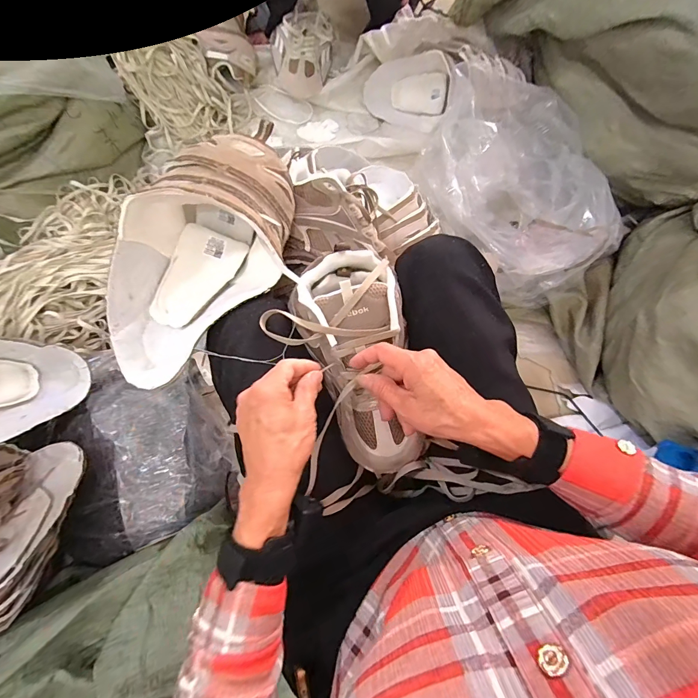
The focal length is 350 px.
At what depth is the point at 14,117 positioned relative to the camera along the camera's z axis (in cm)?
63.3

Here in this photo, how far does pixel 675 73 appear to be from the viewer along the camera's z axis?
496 mm

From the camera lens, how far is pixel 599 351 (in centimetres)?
71.7

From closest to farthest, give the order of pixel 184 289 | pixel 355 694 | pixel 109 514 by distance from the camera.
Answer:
pixel 355 694 → pixel 184 289 → pixel 109 514

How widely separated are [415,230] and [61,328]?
0.656 meters

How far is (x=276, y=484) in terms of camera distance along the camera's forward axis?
27.3 centimetres

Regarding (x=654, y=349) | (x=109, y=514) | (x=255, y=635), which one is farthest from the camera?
(x=654, y=349)

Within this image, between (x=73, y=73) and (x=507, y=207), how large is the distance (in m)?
0.921

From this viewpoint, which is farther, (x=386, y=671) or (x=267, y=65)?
(x=267, y=65)

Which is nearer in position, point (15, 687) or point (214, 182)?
point (214, 182)

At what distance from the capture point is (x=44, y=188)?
69.7 centimetres

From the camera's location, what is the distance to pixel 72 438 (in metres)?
0.581

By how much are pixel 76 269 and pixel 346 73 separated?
2.525ft

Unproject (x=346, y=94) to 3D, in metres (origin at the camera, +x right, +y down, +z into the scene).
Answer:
(-0.007, -0.651, 0.895)

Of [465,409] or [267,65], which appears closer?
[465,409]

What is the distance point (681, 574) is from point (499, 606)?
0.086 meters

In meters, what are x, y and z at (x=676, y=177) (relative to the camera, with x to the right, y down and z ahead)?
(0.611, -0.322, 0.663)

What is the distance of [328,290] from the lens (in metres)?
0.402

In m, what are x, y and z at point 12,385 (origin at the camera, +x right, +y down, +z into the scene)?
(-0.538, 0.058, 0.562)

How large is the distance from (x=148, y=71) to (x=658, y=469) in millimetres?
1076

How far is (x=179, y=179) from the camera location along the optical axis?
0.377 meters

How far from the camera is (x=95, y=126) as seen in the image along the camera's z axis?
2.375ft

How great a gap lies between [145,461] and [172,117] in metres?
0.757
